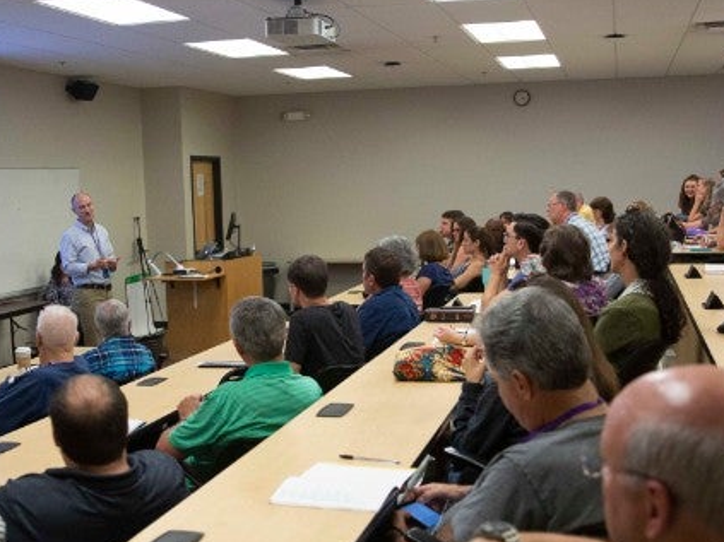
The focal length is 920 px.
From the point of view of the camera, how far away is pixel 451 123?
12.7 metres

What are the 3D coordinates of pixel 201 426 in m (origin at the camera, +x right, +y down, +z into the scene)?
(-0.55, 0.54, 3.13)

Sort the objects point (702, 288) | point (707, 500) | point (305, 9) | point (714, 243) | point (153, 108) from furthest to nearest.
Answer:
point (153, 108) → point (714, 243) → point (305, 9) → point (702, 288) → point (707, 500)

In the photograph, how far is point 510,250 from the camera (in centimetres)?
619

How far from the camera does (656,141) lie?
1215 centimetres

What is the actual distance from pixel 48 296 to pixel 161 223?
2732mm

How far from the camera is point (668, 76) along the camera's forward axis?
1193cm

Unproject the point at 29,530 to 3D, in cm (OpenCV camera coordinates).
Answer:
(-79, 62, 214)

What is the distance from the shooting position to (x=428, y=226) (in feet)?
41.9

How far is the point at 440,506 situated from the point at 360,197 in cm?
1080

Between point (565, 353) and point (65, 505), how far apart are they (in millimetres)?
1238

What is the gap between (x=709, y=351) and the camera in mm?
3488

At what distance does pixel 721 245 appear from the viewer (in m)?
7.28

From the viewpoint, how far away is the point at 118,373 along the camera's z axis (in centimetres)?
449

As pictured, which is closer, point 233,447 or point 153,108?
point 233,447

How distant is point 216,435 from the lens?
313 cm

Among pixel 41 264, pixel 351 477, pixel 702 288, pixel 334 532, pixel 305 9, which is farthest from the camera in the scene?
pixel 41 264

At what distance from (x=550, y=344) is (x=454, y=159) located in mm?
10877

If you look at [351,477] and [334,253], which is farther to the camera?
[334,253]

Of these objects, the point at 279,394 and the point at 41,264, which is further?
the point at 41,264

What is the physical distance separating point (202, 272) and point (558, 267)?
5.82m

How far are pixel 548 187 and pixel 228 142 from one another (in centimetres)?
449

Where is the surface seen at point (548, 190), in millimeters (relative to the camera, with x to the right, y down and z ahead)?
(2481, -1059, 12431)
